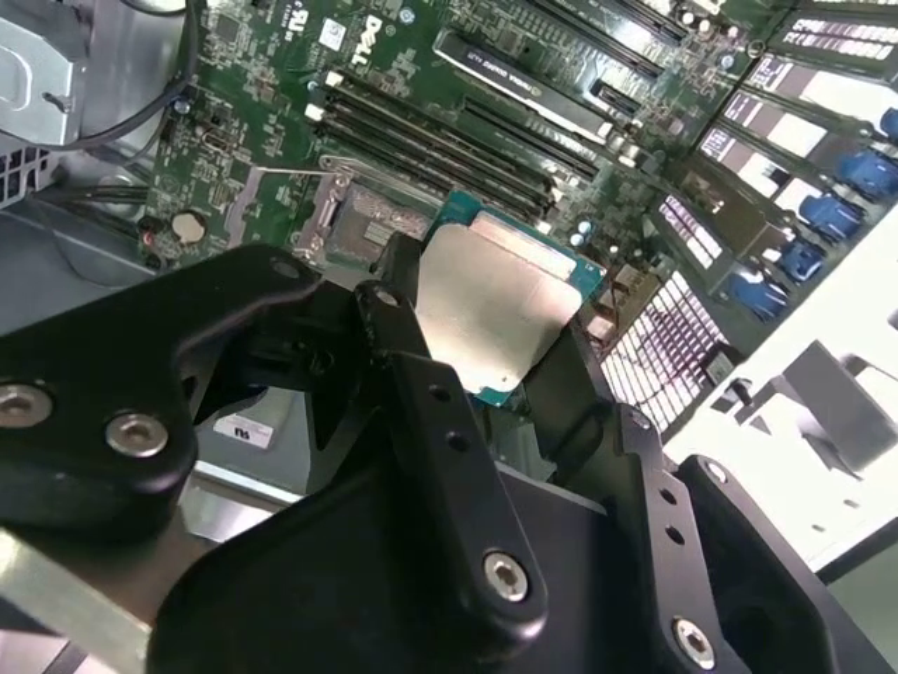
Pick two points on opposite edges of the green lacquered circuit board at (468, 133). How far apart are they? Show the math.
Real size ≈ 31.7 cm
Endpoints: (166, 133), (702, 133)
Size in pixels = 702 - 166 = 536 px
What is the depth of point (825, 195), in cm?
22.2
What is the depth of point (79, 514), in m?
0.055
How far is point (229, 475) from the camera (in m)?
0.274
